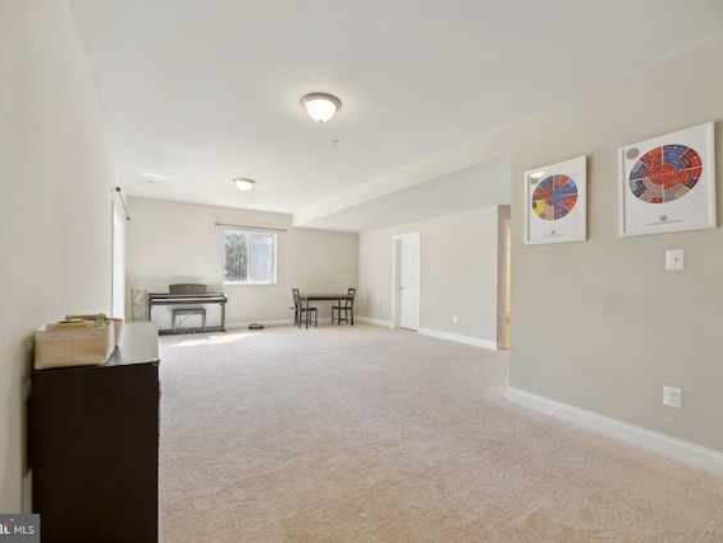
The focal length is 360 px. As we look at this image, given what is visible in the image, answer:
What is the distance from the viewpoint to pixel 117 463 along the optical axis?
1241 millimetres

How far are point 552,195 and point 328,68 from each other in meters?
1.96

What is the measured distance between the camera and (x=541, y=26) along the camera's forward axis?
2.05 m

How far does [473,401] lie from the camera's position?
3237mm

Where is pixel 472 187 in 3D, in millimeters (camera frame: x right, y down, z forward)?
(1377, -1044, 4533)

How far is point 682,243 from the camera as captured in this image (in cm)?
222

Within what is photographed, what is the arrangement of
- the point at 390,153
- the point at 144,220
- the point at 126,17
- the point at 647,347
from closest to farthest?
the point at 126,17 → the point at 647,347 → the point at 390,153 → the point at 144,220

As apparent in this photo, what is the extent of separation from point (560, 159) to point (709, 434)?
6.62 ft

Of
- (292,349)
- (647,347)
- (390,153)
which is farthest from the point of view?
(292,349)

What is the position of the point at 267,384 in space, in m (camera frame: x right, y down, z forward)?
(-0.95, 1.14, 3.65)

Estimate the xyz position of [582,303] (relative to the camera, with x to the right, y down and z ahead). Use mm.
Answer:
(1652, 238, 2724)

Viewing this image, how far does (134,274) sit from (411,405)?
5836 millimetres

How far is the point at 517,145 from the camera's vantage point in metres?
3.21

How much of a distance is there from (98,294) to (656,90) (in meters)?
4.42

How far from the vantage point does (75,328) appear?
129 cm

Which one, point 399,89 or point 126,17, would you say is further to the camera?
point 399,89

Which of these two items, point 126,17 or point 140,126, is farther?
point 140,126

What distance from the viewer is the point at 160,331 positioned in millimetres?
6696

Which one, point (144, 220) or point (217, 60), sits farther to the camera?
point (144, 220)

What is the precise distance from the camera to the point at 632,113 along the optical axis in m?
2.46

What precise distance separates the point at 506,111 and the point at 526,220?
3.07ft

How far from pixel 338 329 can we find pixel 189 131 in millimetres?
4875

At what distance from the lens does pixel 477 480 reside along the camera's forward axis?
6.46 feet
